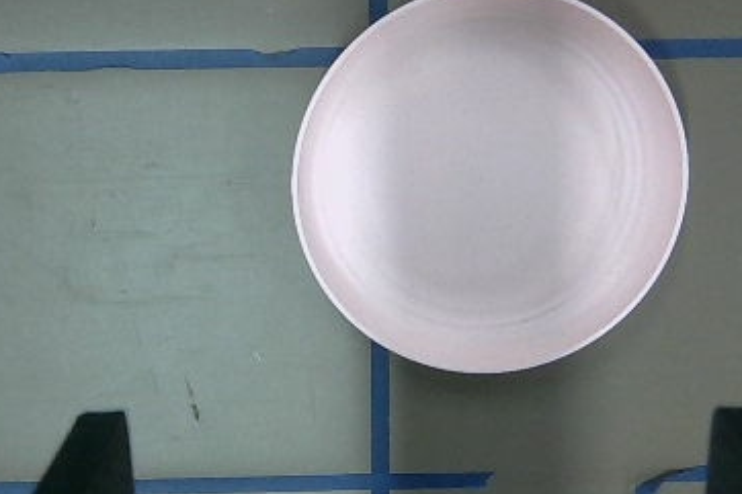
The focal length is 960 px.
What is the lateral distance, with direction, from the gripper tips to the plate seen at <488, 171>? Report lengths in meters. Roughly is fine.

0.05 m to the right

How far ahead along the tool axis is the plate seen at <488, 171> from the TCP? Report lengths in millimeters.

Approximately 339 mm

